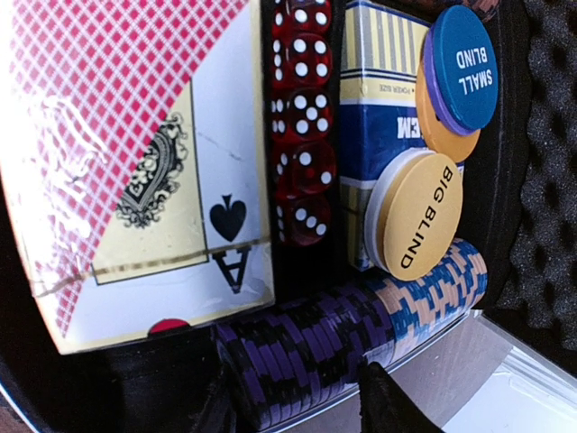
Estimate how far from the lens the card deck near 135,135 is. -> 0.057 m
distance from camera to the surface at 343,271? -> 0.108 m
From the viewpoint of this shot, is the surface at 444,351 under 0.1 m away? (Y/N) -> N
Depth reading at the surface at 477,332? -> 0.274 m
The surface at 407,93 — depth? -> 0.091 m
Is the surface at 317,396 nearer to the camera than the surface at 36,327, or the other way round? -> The surface at 36,327
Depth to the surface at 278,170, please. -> 0.089 m
